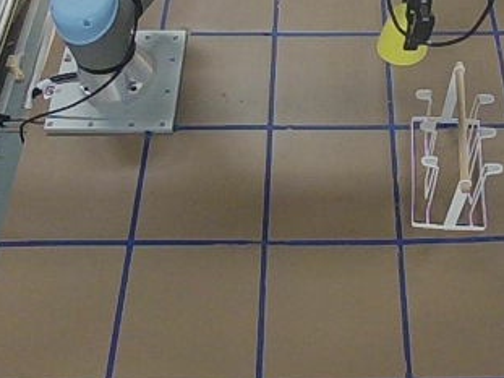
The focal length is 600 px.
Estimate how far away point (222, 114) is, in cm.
119.7
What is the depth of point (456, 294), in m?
1.014
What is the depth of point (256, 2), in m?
1.346
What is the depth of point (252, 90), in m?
1.226
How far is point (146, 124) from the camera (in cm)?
117.4
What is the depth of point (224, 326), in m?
0.992
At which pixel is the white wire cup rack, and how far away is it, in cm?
(446, 148), 114.6 cm
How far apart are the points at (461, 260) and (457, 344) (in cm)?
14.4
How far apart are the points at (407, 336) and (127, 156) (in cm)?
62.1
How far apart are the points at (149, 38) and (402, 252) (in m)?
0.698
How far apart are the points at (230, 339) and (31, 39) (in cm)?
182.1
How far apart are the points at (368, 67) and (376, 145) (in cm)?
18.9
